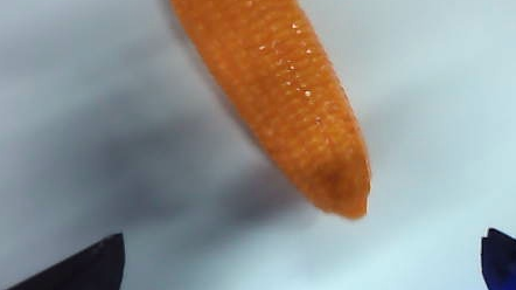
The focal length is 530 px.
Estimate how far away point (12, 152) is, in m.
0.243
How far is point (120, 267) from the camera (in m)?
0.112
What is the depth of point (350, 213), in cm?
23.0
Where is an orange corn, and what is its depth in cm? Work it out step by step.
Location: (269, 68)
Edges: (231, 103), (323, 48)
Size in pixels = √((323 - 231)² + (103 - 48)²) = 107 px
Physical size ≈ 4.5 cm
Distance = focal length × physical size / size in pixels = 530 × 4.5 / 107 = 22.3 cm
